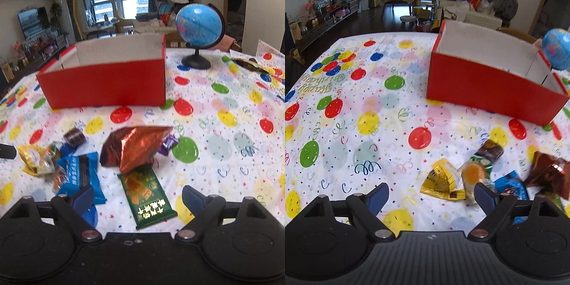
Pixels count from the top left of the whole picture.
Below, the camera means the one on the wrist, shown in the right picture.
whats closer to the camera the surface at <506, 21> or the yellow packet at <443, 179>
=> The yellow packet at <443, 179> is closer.
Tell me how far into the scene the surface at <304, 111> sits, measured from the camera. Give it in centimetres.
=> Roughly 28.6 centimetres.
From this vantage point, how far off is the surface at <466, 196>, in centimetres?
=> Its depth is about 21.8 centimetres.
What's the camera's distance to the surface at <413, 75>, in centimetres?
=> Roughly 35.9 centimetres.
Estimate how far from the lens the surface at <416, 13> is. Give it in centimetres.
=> Somewhere near 248.8 centimetres.
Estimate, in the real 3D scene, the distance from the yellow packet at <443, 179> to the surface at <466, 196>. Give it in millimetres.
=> About 47 millimetres.
